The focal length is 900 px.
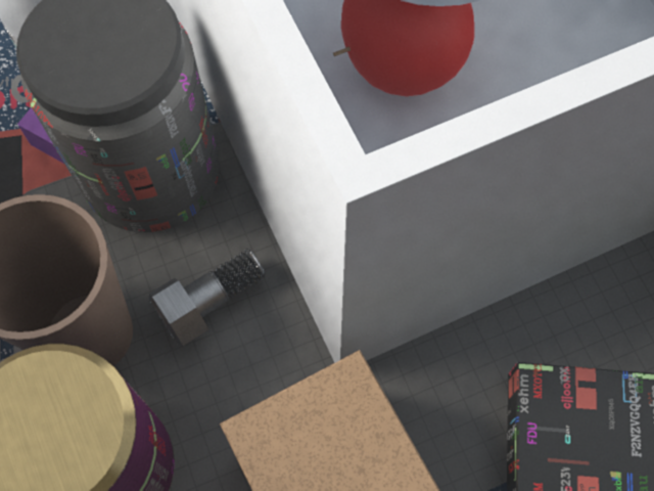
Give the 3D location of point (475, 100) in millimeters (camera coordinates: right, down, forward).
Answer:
(92, -89, 553)

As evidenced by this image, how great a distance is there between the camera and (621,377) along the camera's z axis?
1.515 feet

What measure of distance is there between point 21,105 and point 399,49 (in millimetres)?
239

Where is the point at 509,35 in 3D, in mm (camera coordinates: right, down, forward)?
(116, -134, 571)

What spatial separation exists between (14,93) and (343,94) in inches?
8.08

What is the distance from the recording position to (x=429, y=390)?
1.600 ft

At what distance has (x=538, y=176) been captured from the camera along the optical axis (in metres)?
0.347

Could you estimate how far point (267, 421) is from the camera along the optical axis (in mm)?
400

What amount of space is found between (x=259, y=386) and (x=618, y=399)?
18.9 centimetres

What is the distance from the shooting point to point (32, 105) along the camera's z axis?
42.3cm

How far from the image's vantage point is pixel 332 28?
1.882ft

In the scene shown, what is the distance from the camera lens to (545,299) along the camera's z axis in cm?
50.7

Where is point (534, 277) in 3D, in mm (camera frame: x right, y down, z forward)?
(115, 18, 496)

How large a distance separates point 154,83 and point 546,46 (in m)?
0.276

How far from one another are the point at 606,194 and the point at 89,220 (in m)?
0.237

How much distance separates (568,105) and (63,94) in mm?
224

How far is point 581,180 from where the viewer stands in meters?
0.377

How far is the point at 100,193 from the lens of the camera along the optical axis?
18.74 inches
